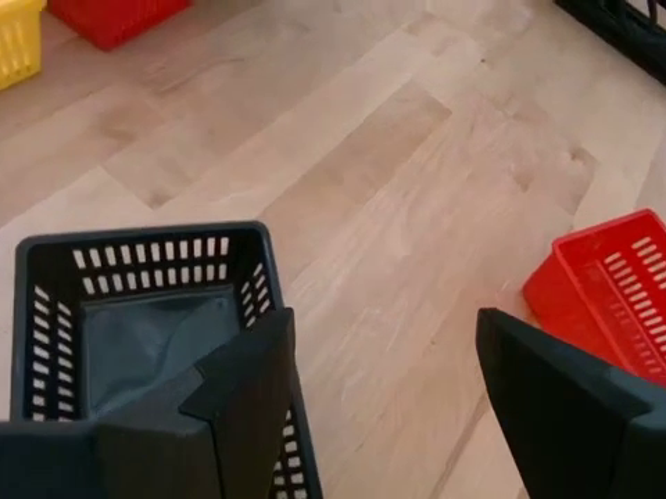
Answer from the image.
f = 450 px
(1) What distance separates the black basket at (x=147, y=326) from the camera? I need it in centimetres.
Solution: Roughly 24.7 cm
(2) Compute the depth of the surface at (x=559, y=383) in camera coordinates. I need it in centimetres.
Solution: Roughly 7.0 cm
(3) Which one is closer up, the surface at (x=129, y=377) or the surface at (x=663, y=230)?
Solution: The surface at (x=129, y=377)
(4) Tell me which of the surface at (x=568, y=211) and the surface at (x=67, y=352) is more distant from the lens.
Solution: The surface at (x=568, y=211)
(5) The surface at (x=239, y=111) vs the surface at (x=61, y=175): is the first one farther from the camera?
Solution: Yes
